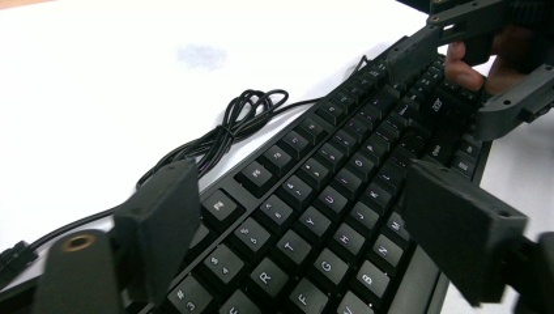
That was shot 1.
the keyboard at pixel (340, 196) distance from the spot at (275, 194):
3.7 cm
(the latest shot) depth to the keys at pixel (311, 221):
14.7 cm
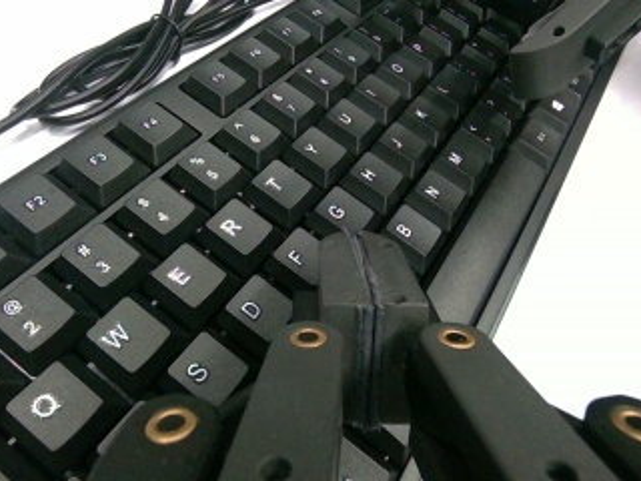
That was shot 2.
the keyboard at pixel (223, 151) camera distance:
13.1 cm
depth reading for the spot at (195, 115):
13.4 cm
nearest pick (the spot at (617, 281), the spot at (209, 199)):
The spot at (209, 199)
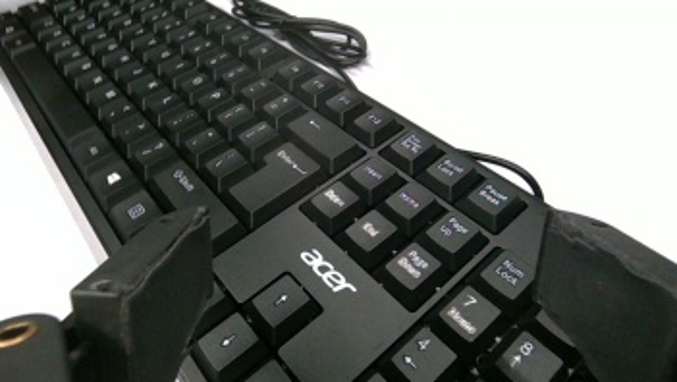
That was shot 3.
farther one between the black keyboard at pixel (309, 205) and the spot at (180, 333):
The black keyboard at pixel (309, 205)
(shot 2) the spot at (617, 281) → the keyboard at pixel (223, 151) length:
14.4 cm
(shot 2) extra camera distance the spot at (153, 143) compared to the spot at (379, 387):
4.3 cm
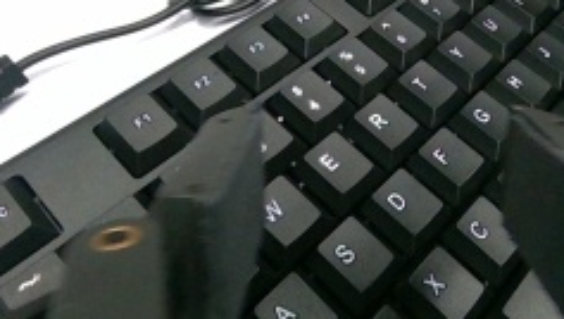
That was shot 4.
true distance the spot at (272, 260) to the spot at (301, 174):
2.3 cm
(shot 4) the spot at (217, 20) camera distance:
17.9 cm
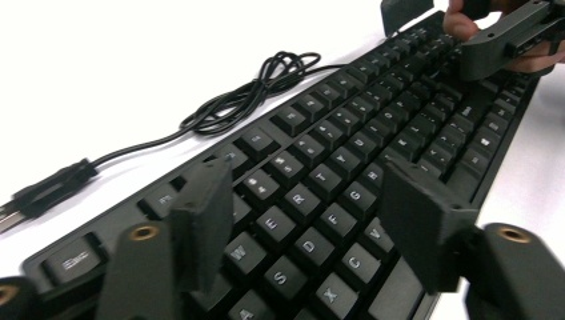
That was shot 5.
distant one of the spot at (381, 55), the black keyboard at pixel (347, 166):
The spot at (381, 55)
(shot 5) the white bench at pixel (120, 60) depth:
21.3 cm
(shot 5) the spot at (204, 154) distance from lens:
14.6 cm
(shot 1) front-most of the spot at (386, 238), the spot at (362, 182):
The spot at (386, 238)
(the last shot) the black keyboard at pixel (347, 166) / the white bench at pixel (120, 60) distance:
18.2 cm
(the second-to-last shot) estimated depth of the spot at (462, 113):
13.8 cm
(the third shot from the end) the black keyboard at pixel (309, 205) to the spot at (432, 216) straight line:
4.4 cm
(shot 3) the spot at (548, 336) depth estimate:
11.4 cm
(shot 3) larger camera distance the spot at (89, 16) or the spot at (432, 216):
The spot at (89, 16)
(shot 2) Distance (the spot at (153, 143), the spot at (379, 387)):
9.0 cm
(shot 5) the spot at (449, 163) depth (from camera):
17.6 cm
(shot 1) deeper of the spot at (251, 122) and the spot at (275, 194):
The spot at (251, 122)
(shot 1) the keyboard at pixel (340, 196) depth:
16.1 cm
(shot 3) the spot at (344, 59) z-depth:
24.7 cm
